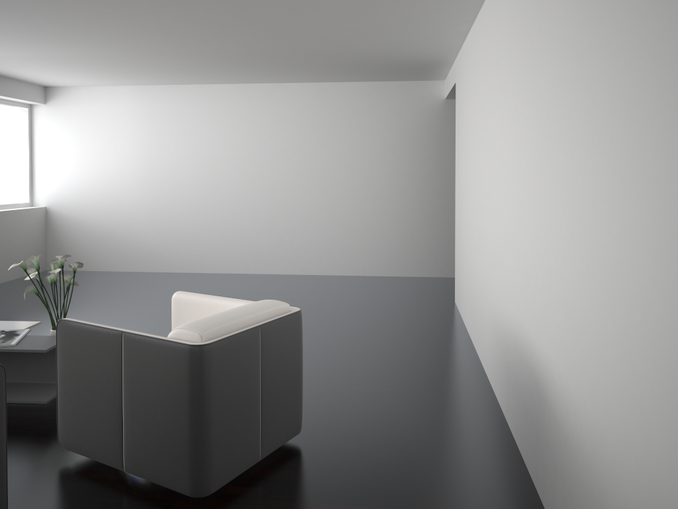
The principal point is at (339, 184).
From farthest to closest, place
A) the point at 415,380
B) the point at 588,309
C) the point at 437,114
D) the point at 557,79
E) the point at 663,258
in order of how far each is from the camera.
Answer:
the point at 437,114
the point at 415,380
the point at 557,79
the point at 588,309
the point at 663,258

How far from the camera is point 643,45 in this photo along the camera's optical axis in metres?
1.39

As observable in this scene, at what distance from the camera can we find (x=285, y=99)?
7.60 meters

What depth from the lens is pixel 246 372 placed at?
251cm

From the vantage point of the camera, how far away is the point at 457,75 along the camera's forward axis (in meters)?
5.78

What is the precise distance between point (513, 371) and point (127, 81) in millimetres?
6163

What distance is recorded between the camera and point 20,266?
3699 millimetres

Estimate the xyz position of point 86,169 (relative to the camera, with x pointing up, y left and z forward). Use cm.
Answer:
(20, 342, 790)

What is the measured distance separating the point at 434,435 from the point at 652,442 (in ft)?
5.86

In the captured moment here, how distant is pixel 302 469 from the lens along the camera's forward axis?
2629 mm

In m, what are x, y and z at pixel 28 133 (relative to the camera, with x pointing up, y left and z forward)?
(0.69, 4.21, 7.91)

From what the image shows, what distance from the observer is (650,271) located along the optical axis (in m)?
1.35

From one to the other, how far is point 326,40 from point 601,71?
3.70 m

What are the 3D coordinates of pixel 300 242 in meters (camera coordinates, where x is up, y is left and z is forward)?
(-0.75, 0.50, 7.61)

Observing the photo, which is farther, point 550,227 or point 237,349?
point 237,349

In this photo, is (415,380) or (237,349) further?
(415,380)

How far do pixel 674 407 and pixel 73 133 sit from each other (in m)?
8.03

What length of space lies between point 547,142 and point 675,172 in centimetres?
107

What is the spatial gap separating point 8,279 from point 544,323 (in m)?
6.93

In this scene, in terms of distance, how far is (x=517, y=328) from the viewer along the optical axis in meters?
2.86

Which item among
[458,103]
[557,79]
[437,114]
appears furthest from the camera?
[437,114]

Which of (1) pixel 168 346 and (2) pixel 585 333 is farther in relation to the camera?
(1) pixel 168 346

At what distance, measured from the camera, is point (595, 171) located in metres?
1.73
